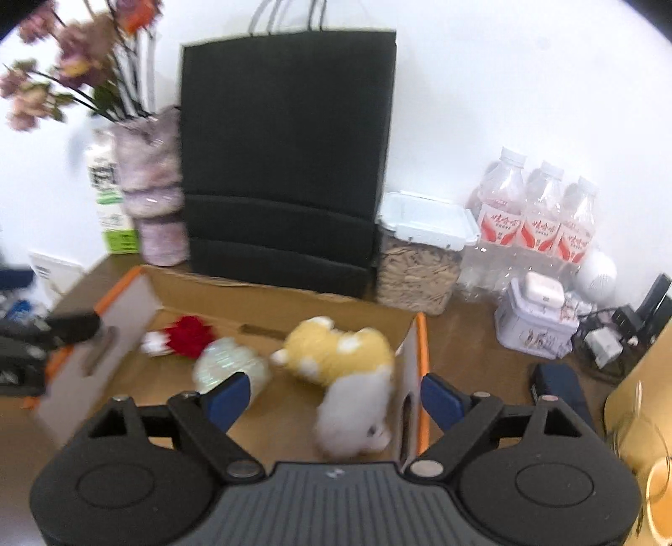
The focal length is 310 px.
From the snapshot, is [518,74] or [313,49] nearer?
[313,49]

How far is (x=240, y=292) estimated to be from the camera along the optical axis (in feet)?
1.073

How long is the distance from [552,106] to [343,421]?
43.9cm

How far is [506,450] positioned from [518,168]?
0.382m

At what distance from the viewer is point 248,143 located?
0.302 meters

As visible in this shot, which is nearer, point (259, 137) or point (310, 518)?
point (310, 518)

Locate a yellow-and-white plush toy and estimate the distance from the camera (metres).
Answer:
(345,370), 0.272 metres

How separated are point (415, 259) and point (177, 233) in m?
0.348

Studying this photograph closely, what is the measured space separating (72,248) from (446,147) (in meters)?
0.966

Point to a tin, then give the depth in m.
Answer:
[534, 319], 0.331 m

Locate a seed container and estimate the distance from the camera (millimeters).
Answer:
(420, 256), 349 millimeters

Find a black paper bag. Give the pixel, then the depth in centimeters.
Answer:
[286,156], 30.2 centimeters

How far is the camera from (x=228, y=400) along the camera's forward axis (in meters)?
0.111

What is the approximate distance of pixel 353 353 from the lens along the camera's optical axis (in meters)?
0.278

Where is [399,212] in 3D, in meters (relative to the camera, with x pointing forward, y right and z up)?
(0.353, 0.073, 0.106)

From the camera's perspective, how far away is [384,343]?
0.287 metres

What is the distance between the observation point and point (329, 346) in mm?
288

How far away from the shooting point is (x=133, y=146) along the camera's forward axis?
308 millimetres

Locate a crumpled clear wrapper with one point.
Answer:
(229,364)

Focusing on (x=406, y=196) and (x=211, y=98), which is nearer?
(x=211, y=98)

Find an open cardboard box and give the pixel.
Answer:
(269, 296)

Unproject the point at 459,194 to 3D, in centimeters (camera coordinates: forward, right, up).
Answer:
(38.9, 16.9, 14.9)

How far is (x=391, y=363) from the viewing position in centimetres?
27.9
